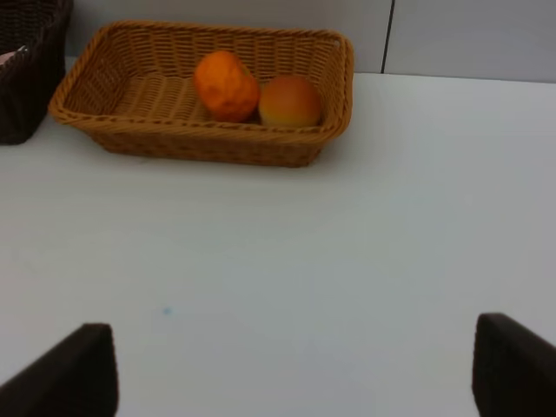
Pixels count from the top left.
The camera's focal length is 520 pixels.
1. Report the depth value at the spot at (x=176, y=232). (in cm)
about 44.8 cm
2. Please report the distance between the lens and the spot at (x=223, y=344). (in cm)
about 37.4 cm
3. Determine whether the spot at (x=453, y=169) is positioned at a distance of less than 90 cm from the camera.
yes
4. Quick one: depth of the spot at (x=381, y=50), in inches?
about 23.4 in
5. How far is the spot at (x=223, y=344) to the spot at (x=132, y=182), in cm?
about 19.5 cm
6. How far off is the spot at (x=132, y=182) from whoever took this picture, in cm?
about 49.1 cm
